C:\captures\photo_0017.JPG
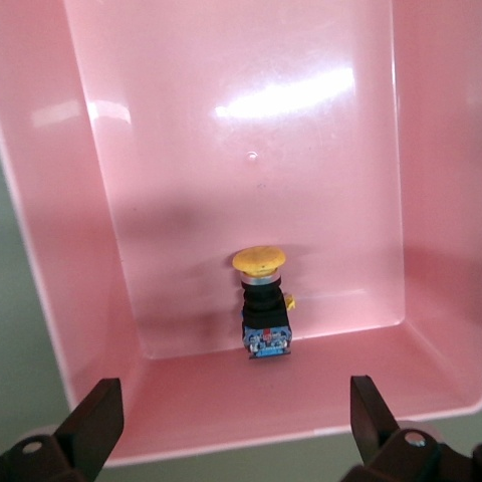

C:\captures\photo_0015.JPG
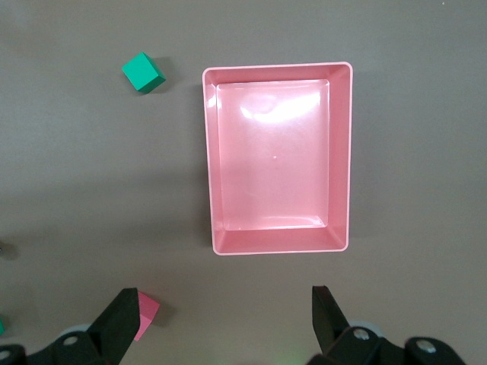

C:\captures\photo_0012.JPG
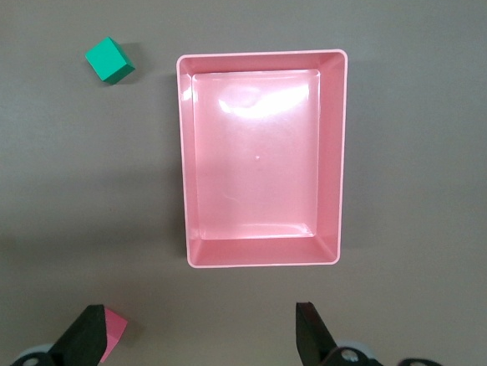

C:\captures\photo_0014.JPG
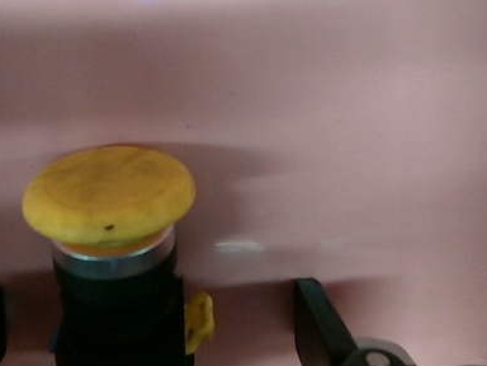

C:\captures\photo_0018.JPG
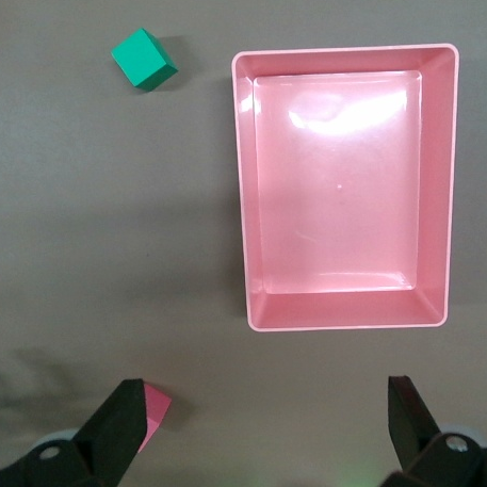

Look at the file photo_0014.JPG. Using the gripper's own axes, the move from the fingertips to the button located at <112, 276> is 0.5 centimetres to the left, 3.0 centimetres up and 5.4 centimetres back.
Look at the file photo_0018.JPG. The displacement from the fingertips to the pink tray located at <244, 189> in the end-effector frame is 4.3 centimetres to the left, 7.3 centimetres up and 31.9 centimetres forward.
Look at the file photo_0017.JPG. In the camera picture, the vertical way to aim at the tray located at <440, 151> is up.
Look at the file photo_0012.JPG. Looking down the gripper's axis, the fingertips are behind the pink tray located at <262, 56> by 32.0 centimetres.
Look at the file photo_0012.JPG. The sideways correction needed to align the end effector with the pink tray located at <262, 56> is 7.1 centimetres to the right.
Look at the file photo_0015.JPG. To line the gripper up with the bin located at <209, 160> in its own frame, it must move 6.0 centimetres up.
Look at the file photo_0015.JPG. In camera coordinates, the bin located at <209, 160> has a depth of 49.8 centimetres.
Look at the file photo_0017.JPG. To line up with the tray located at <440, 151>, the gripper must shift right.
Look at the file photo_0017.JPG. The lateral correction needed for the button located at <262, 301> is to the right.
